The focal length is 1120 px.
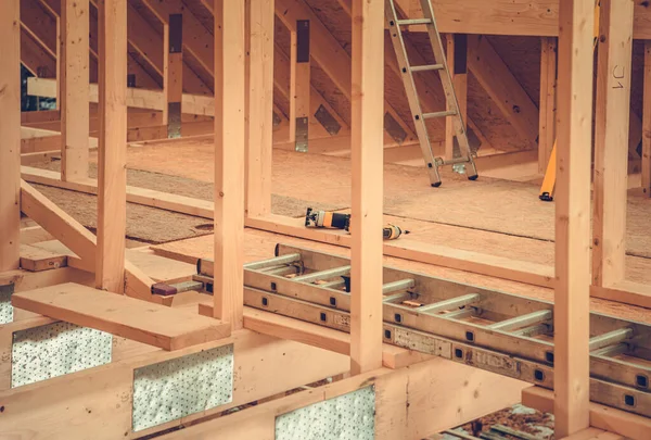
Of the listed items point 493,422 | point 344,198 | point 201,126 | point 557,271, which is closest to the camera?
point 557,271

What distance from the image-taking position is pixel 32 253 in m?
4.23

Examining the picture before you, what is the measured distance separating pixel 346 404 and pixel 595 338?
2.25 feet

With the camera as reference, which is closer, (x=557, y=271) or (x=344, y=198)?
(x=557, y=271)

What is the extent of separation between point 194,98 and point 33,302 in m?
4.81

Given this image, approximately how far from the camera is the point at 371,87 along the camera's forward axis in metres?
2.91

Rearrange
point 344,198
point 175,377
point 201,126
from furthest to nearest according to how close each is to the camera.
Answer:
point 201,126 → point 344,198 → point 175,377

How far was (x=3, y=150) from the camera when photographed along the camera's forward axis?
4055 mm

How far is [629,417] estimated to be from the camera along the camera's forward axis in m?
2.63

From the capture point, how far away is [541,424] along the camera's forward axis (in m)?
4.22

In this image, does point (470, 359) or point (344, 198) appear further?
point (344, 198)

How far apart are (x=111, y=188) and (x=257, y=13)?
1.32 m

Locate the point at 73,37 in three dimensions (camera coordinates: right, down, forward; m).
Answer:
(-1.17, -0.84, 5.18)

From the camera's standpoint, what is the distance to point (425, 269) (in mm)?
4004

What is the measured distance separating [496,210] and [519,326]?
6.41ft

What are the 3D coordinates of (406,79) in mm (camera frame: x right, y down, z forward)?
(404, -700, 5598)

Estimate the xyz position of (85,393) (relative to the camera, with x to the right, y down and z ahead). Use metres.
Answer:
(-0.62, 0.45, 2.91)

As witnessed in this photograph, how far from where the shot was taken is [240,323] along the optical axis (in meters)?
3.39

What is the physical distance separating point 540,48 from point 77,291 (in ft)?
11.7

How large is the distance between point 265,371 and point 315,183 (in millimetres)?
2422

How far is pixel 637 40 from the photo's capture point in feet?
18.9

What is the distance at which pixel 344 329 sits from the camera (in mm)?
3266

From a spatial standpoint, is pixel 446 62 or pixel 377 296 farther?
pixel 446 62
